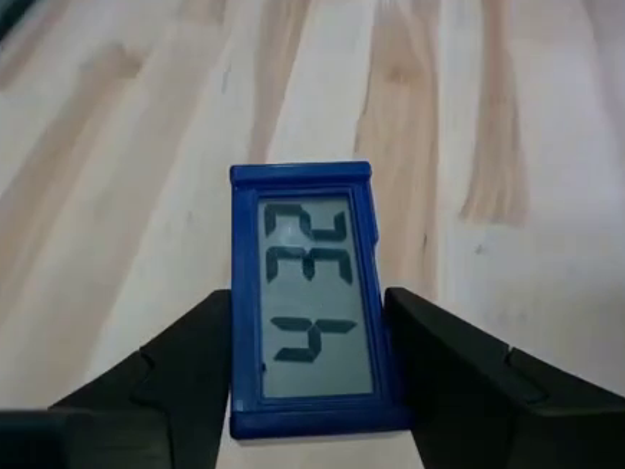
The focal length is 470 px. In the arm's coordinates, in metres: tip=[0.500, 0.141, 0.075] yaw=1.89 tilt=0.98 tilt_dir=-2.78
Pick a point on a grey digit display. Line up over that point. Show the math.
Grey digit display: pixel (313, 322)
Going straight down, the gripper lands at: (320, 318)
Error right in the image ≈ -0.001 m
Error up in the image ≈ -0.007 m
Image right, in the arm's axes = (cos(yaw), sin(yaw)) = (cos(1.89), sin(1.89)) = (-0.314, 0.949)
Image up, in the arm's axes = (-sin(yaw), cos(yaw)) = (-0.949, -0.314)
Move = error right × image right + error up × image up = -0.001 × (-0.314, 0.949) + (-0.007) × (-0.949, -0.314) = (0.007, 0.001) m
New position = tip + move = (0.500, 0.141) + (0.007, 0.001) = (0.507, 0.142) m
Length of the move = √(0.007² + 0.001²) = 0.007 m
Lined up before moving (within 0.02 m)? 0.007 < 0.02, so yes
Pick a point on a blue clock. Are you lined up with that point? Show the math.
Blue clock: pixel (313, 366)
Going straight down, the gripper lands at: (320, 318)
Error right in the image ≈ -0.002 m
Error up in the image ≈ -0.015 m
Image right, in the arm's axes = (cos(yaw), sin(yaw)) = (cos(1.89), sin(1.89)) = (-0.314, 0.949)
Image up, in the arm's axes = (-sin(yaw), cos(yaw)) = (-0.949, -0.314)
Move = error right × image right + error up × image up = -0.002 × (-0.314, 0.949) + (-0.015) × (-0.949, -0.314) = (0.015, 0.003) m
New position = tip + move = (0.500, 0.141) + (0.015, 0.003) = (0.515, 0.144) m
Length of the move = √(0.015² + 0.003²) = 0.015 m
Lined up (within 0.02 m)? 0.015 < 0.02, so yes
